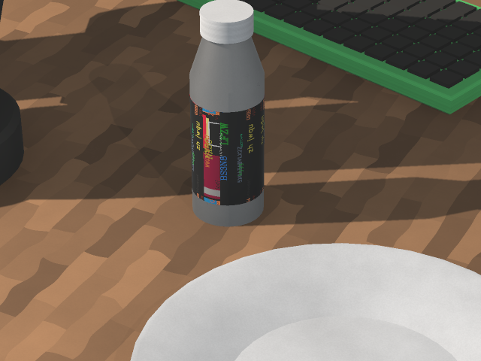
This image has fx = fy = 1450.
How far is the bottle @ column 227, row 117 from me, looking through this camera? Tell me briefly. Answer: Roughly 0.818 m.
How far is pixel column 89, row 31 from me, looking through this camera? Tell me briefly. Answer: Roughly 1.077 m.
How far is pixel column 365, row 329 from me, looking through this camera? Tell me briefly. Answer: Roughly 0.767 m.
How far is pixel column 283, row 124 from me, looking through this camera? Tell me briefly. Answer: Roughly 0.960 m.
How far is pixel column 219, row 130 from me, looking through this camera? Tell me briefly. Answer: Roughly 0.823 m.
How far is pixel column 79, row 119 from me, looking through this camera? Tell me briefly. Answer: Roughly 0.965 m.
